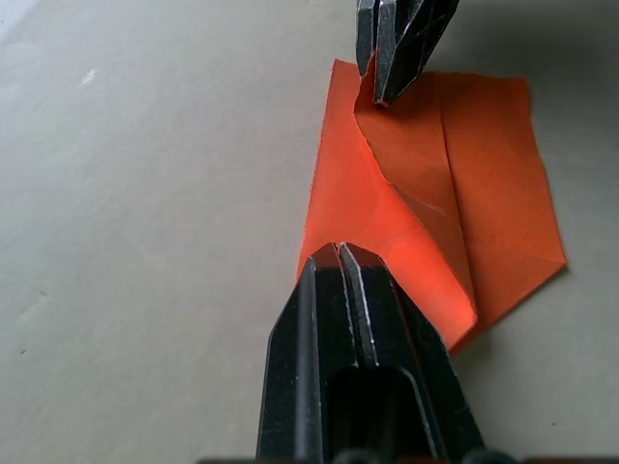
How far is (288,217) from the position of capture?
0.379ft

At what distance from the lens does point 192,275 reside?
107 millimetres

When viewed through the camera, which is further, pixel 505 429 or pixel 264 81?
pixel 264 81

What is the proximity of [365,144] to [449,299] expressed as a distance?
60 mm

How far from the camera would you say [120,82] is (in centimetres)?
15.0

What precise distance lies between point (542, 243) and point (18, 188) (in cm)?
16.5

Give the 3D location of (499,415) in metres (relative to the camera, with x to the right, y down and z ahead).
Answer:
(0.044, 0.042, 0.086)

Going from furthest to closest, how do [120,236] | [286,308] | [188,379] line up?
[120,236] > [188,379] > [286,308]

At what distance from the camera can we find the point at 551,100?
5.42 inches

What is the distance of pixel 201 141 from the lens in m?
0.132

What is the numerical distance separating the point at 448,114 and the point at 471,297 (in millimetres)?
72

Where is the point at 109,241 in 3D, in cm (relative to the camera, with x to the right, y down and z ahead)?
(-6.0, 0.3, 11.3)

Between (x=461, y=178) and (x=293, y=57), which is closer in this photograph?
(x=461, y=178)

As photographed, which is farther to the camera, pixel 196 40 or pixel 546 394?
pixel 196 40

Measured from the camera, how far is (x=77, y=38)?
0.546 feet

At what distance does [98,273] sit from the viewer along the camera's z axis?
4.25 inches

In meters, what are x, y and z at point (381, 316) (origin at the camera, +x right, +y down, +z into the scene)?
(0.012, 0.014, 0.064)

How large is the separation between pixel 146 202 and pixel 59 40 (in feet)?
0.347

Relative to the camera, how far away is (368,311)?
0.213 ft

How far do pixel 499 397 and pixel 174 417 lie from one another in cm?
7.6

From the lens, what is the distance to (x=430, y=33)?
0.122m

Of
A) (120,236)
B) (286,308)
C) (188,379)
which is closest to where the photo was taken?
(286,308)

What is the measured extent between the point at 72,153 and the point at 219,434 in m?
0.107
